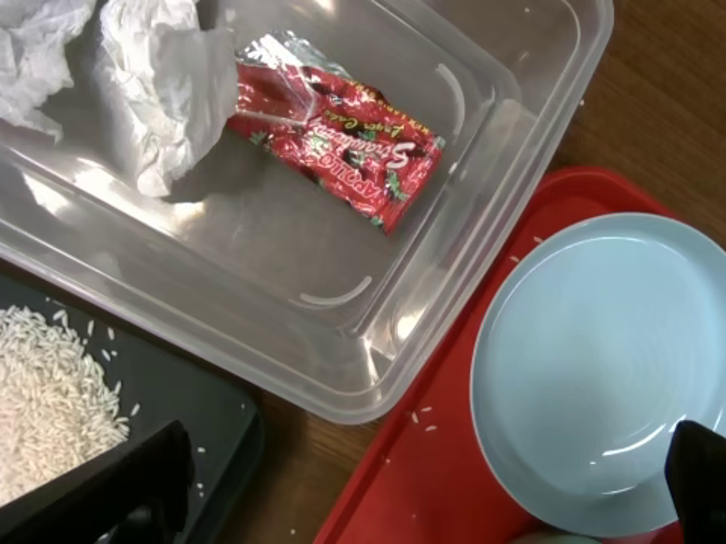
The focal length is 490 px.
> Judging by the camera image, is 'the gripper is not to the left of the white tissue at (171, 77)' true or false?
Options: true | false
true
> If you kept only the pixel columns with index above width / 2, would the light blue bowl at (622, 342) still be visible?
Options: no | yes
yes
